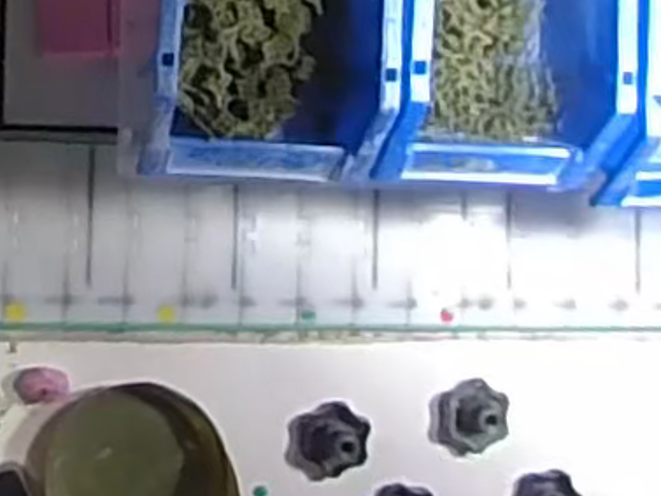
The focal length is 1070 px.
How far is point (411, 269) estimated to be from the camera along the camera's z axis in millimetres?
724

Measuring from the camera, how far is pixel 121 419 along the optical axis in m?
0.681

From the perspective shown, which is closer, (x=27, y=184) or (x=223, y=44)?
(x=223, y=44)

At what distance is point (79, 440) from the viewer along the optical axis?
2.185ft

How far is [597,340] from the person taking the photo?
774mm

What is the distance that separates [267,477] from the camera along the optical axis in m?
0.710

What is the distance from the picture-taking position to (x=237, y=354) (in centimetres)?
70.1

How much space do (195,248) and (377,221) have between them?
122mm

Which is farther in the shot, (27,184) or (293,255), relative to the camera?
(293,255)

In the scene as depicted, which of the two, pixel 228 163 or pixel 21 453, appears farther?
pixel 21 453

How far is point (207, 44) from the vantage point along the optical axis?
1.769ft

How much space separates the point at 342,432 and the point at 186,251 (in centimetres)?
15.4

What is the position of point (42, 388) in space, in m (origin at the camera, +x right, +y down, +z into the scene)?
(-0.175, 0.087, 0.645)

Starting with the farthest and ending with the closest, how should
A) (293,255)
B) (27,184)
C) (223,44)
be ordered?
(293,255) → (27,184) → (223,44)

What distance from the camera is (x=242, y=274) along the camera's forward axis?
2.272ft

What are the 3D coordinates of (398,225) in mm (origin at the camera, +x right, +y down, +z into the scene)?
(43, -16, 719)

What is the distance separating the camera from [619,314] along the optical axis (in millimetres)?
774

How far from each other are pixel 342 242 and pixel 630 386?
0.227 m

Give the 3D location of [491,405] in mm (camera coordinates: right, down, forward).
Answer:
(101, 100, 735)

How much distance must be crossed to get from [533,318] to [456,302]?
0.056m

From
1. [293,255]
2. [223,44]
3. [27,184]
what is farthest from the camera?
[293,255]

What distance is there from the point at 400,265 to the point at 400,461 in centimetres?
12.9

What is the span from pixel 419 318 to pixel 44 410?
9.86 inches
